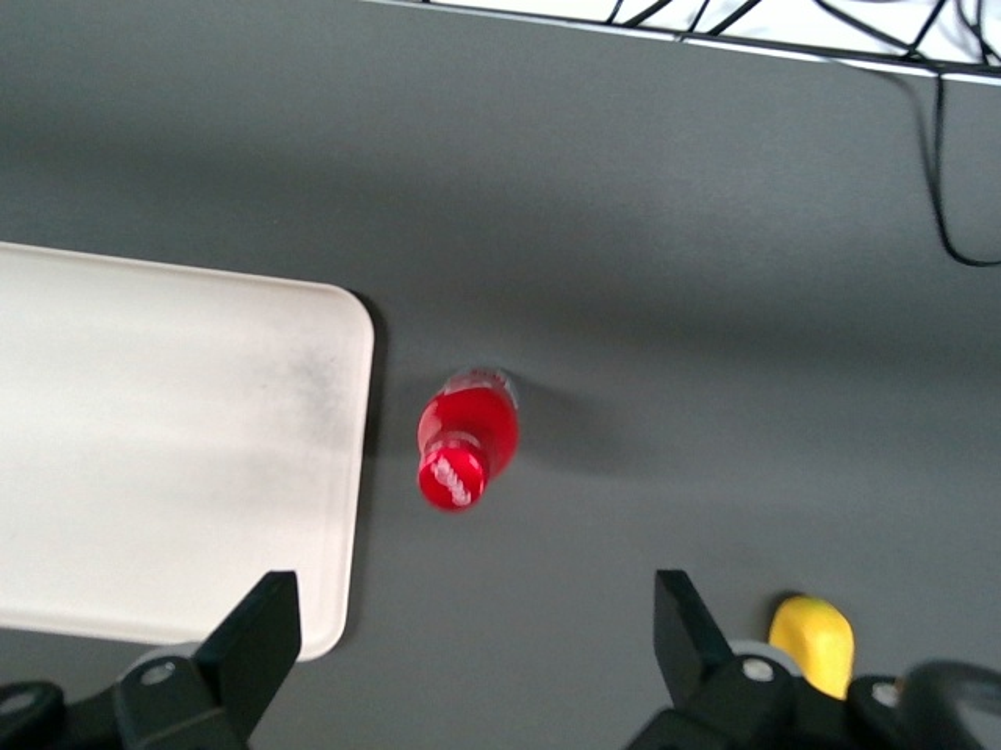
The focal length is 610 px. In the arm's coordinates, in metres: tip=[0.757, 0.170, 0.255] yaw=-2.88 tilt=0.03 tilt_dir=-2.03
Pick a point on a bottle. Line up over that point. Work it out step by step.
Bottle: at (466, 430)
Where the gripper would land: (479, 490)
Offset right in the picture ≈ -0.006 m
Offset up in the picture ≈ 0.018 m
Picture right, in the arm's axes = (cos(yaw), sin(yaw)) = (cos(-2.88), sin(-2.88)) = (-0.966, -0.259)
Picture up, in the arm's axes = (-sin(yaw), cos(yaw)) = (0.259, -0.966)
Move = offset right × picture right + offset up × picture up = -0.006 × (-0.966, -0.259) + 0.018 × (0.259, -0.966) = (0.010, -0.016) m
Goal = tip + move = (0.757, 0.170) + (0.010, -0.016) = (0.767, 0.154) m
Length of the move = √(0.010² + (-0.016)²) = 0.019 m
Already lined up (within 0.02 m)? 0.019 < 0.02, so yes
